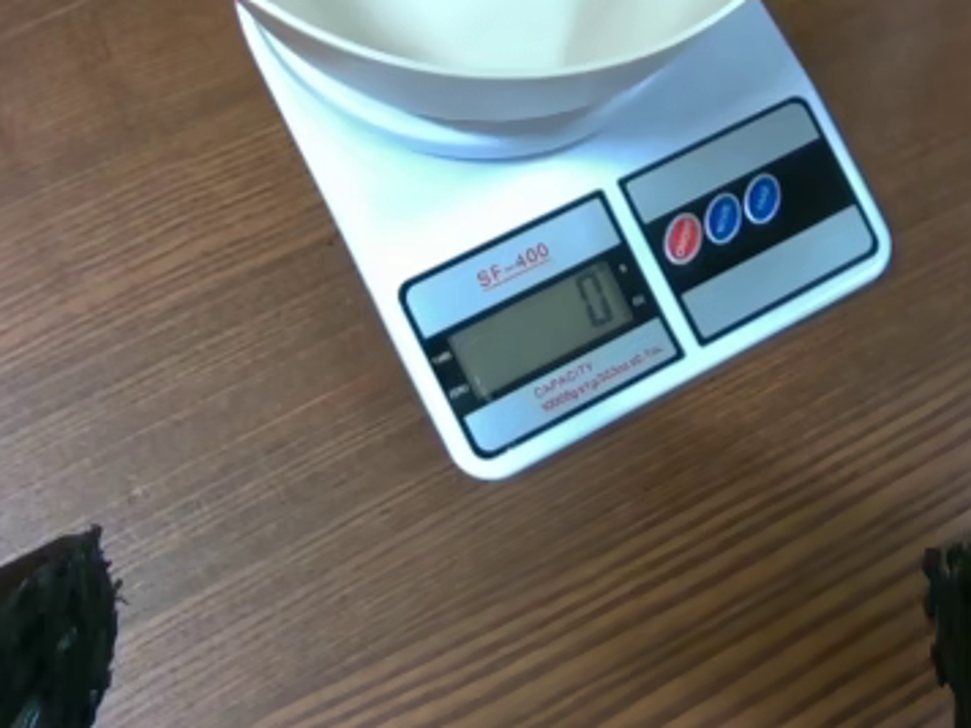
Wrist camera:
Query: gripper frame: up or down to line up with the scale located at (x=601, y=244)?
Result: down
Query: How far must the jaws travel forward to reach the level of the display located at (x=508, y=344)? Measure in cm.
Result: roughly 14.8 cm
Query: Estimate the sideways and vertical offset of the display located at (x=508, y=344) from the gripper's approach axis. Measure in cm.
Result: 1.0 cm to the left / 5.7 cm down
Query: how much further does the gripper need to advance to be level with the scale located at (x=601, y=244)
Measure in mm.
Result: roughly 168 mm
